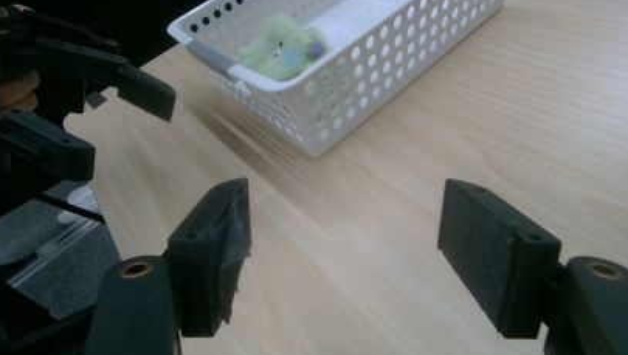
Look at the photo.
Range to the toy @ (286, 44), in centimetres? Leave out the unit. 31.5
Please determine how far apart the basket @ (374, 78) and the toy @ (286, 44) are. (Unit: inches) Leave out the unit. 3.8
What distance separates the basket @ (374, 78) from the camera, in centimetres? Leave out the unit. 27.2
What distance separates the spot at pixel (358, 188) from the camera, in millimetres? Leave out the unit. 254
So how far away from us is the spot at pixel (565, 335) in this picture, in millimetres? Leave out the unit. 64
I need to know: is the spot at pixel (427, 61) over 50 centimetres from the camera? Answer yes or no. No
